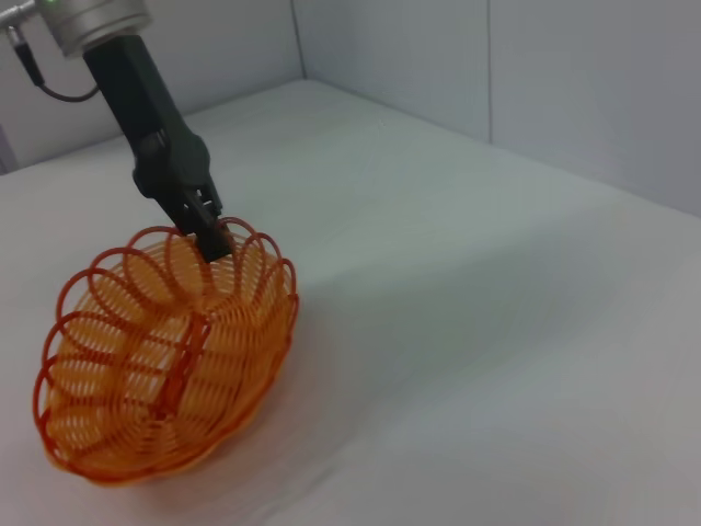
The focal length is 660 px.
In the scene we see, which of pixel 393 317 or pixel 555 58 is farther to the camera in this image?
pixel 555 58

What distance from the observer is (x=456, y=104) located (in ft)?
2.174

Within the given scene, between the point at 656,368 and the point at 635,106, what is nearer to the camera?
the point at 656,368

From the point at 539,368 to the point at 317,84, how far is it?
631 millimetres

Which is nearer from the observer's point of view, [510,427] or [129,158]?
[510,427]

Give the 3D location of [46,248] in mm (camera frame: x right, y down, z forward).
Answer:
(-278, -14, 598)

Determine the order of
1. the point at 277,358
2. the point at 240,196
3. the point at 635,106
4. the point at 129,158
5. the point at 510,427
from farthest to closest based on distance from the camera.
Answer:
the point at 129,158
the point at 240,196
the point at 635,106
the point at 277,358
the point at 510,427

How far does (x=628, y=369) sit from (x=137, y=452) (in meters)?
0.260

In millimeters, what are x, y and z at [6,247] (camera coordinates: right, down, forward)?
(-322, -16, 613)

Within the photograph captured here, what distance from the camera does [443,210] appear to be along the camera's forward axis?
0.546m

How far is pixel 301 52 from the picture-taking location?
0.916 m

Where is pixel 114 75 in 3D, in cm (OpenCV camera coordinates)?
(-12.6, -9.8, 34.6)

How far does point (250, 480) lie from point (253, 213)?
0.307 metres

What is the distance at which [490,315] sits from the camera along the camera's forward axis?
42.0cm

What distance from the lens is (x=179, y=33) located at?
32.54 inches

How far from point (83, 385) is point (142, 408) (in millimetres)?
32

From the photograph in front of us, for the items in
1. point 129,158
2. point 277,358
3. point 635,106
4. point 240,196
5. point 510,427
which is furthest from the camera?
point 129,158

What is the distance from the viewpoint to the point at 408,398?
14.45 inches

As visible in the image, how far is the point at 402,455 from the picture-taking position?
13.17 inches

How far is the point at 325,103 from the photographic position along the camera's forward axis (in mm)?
833

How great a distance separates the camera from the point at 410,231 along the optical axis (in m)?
0.525

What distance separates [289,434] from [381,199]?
274mm

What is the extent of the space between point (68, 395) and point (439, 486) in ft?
0.630
